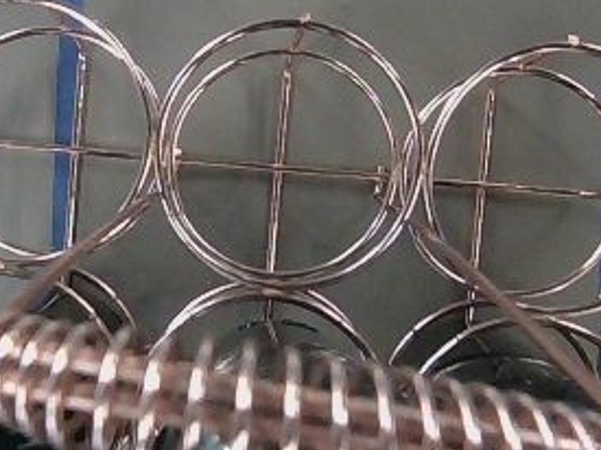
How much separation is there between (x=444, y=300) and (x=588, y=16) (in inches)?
5.34

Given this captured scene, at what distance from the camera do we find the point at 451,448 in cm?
12.3

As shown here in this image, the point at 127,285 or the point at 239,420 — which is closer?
the point at 239,420

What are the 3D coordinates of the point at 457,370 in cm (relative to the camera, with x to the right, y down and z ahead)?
(5.6, 5.2, 35.9)

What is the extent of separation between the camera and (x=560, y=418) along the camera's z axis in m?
0.131

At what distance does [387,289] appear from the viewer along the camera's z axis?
1.436 ft

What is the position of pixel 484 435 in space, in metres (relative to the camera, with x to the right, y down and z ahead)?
(0.023, 0.026, 0.126)

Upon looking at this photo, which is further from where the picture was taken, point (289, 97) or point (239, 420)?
point (289, 97)

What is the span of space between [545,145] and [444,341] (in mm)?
95

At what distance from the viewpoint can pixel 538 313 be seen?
0.438m

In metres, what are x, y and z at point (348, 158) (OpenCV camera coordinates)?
(0.021, -0.029, 0.437)

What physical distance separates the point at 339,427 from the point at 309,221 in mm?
317

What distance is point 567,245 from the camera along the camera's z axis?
0.441 m

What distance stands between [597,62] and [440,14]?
0.071 m

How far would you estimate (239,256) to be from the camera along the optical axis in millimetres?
436

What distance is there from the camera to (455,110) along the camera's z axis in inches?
17.18

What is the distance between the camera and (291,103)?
0.436 meters

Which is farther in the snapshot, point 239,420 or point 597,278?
point 597,278

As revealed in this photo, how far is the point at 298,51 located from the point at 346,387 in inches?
12.63

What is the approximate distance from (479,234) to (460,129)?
0.046 m

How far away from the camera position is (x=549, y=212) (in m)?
0.441
